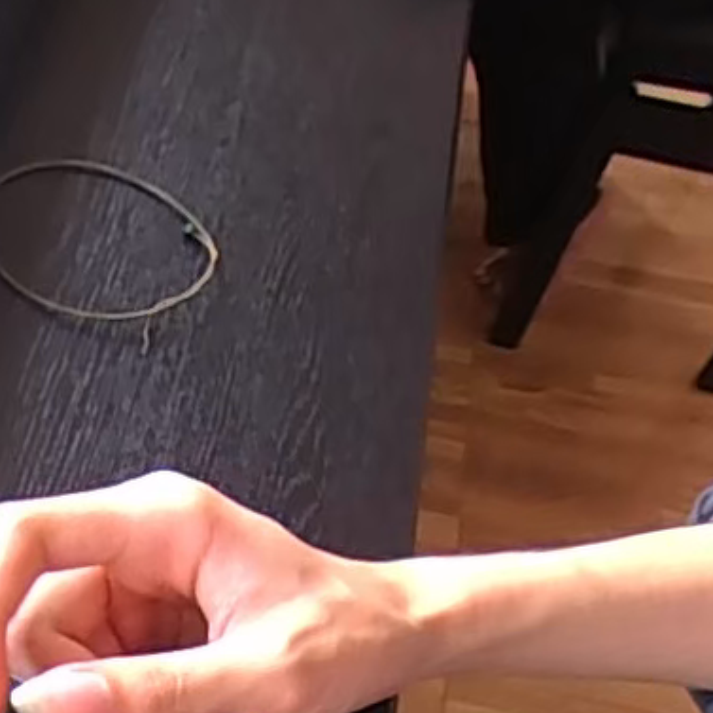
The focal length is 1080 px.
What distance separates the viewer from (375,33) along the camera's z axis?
574 millimetres

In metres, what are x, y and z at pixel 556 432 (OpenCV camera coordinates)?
(0.245, 0.101, 1.419)

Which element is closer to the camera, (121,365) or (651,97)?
(121,365)

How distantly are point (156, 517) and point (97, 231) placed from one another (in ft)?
0.623

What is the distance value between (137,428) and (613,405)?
3.836 feet

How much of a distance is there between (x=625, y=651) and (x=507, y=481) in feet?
3.317

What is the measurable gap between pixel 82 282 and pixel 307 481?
112mm

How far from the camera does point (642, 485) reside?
55.40 inches

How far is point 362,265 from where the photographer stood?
0.457m

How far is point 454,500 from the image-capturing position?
1.309 m

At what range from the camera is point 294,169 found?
48.1 cm

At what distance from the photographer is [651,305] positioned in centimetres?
159.9

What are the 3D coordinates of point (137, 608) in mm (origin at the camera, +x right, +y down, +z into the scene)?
(-57, 66, 273)

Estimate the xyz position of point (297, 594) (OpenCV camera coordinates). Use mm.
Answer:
(-15, 60, 267)

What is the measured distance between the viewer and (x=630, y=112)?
4.063 feet

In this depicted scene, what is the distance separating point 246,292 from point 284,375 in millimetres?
40

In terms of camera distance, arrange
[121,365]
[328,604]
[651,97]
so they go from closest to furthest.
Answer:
1. [328,604]
2. [121,365]
3. [651,97]

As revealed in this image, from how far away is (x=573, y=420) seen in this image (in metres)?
1.437

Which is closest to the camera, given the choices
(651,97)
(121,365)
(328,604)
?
(328,604)

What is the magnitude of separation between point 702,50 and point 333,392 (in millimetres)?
896

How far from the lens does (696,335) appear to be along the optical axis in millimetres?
1552

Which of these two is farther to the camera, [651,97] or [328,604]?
[651,97]
